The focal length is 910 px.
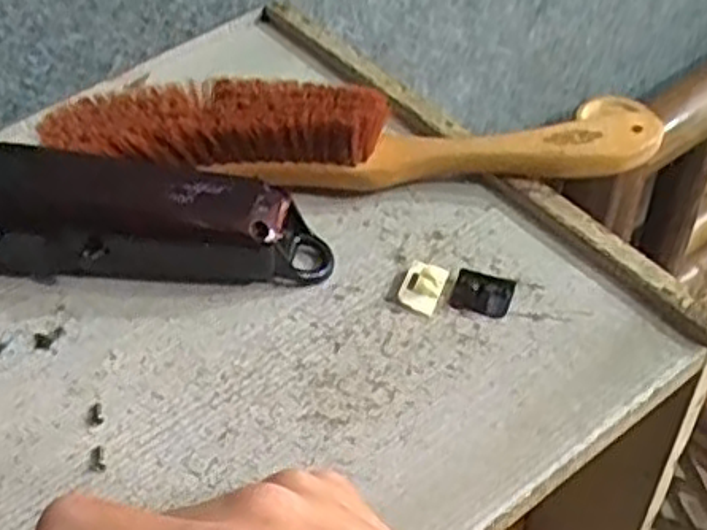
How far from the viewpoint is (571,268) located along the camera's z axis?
371 mm

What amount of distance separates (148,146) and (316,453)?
0.491 ft

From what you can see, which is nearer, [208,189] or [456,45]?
[208,189]

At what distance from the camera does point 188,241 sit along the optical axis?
356 millimetres

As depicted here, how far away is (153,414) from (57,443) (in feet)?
0.117

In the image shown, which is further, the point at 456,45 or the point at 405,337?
the point at 456,45

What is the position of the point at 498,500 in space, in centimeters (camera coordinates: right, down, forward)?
(4.9, 7.9, 30.7)

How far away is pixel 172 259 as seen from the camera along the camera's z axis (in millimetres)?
365

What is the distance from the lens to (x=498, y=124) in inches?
31.30

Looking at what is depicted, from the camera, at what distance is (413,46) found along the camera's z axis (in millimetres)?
663

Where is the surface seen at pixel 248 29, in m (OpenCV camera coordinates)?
(-0.057, -0.128, 0.492)

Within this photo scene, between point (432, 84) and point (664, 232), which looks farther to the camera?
point (664, 232)

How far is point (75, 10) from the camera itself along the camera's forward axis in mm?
478

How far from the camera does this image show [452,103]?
0.741 metres

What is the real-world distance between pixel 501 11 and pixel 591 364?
433mm

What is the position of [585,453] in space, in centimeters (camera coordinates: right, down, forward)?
(8.1, 6.6, 31.9)

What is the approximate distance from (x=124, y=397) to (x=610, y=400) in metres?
0.180

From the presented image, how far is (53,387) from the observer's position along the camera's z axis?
348 millimetres

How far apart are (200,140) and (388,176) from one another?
3.21 inches

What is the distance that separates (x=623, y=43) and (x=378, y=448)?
62.9cm

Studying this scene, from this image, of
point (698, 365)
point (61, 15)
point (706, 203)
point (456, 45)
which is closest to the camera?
point (698, 365)

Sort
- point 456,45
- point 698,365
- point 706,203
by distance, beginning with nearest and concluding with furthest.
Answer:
point 698,365, point 456,45, point 706,203

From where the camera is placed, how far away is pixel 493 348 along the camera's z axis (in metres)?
0.348
